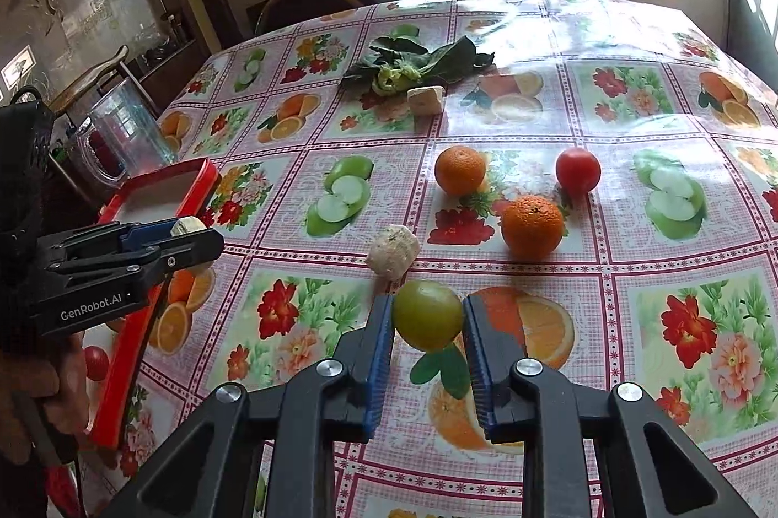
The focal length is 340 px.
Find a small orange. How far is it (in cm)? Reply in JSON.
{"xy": [461, 168], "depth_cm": 22.1}
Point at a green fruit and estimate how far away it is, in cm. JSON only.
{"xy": [427, 310], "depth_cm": 11.0}
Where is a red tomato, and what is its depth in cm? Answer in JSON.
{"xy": [577, 168], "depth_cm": 20.5}
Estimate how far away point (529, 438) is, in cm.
6.1
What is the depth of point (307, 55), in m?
0.428
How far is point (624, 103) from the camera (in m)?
0.266
